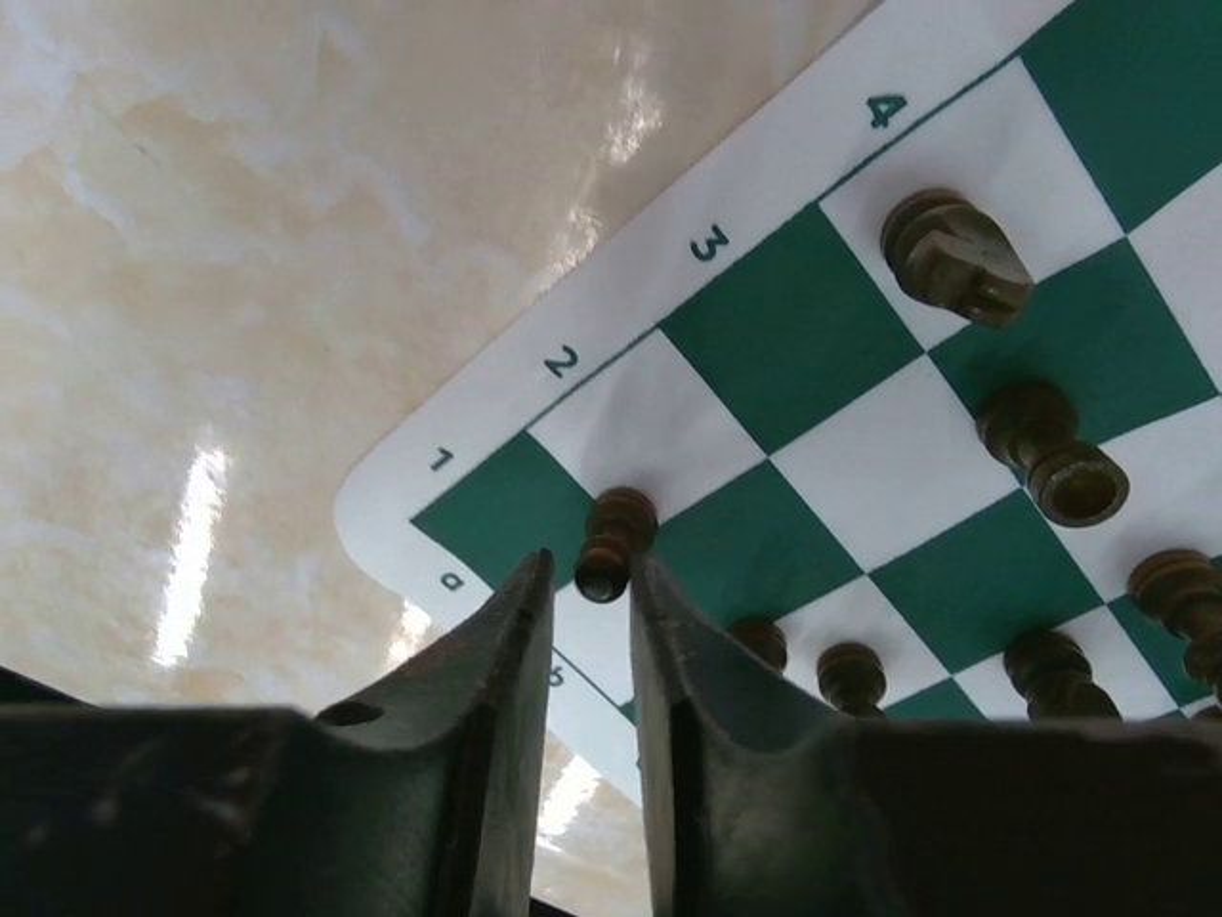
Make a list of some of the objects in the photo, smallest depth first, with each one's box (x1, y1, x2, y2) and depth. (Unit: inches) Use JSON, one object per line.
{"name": "brown chess pawn", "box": [882, 189, 1033, 329], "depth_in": 4.1}
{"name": "brown chess pawn", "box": [978, 382, 1130, 527], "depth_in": 5.2}
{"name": "brown chess pawn", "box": [1128, 548, 1222, 699], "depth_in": 5.8}
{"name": "green white chessboard", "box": [336, 0, 1222, 799], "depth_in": 5.9}
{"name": "brown chess pawn", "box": [1004, 630, 1121, 720], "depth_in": 6.2}
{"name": "brown chess pawn", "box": [575, 487, 657, 604], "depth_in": 6.3}
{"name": "brown chess pawn", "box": [817, 642, 886, 716], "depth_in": 6.8}

